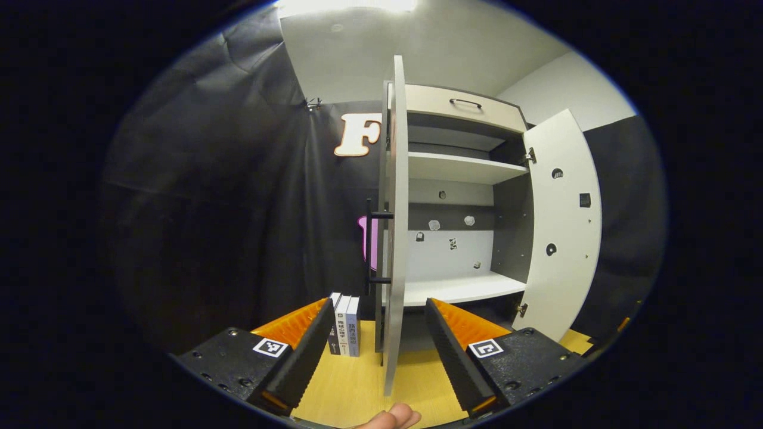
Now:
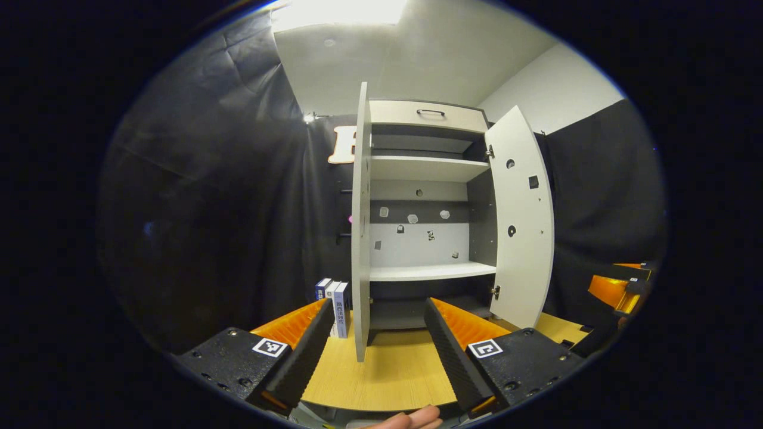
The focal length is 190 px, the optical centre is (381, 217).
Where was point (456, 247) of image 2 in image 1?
[479, 257]
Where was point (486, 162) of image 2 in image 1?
[525, 166]
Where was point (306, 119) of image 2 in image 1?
[309, 105]
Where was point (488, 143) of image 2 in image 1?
[528, 146]
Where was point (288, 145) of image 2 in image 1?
[287, 133]
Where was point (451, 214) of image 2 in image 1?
[476, 221]
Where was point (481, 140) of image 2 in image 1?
[518, 140]
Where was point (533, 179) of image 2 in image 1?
[584, 196]
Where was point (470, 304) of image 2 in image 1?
[487, 316]
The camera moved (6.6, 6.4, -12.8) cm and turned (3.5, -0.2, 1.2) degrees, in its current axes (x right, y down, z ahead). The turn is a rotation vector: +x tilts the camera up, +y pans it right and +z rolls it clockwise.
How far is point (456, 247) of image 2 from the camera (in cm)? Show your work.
Same point in image 1: (479, 257)
Lens distortion: too large to triangulate
Estimated depth ≈ 80.7 cm
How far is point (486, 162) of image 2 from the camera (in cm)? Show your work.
Same point in image 1: (525, 166)
Lens distortion: too large to triangulate
Estimated depth ≈ 60.5 cm
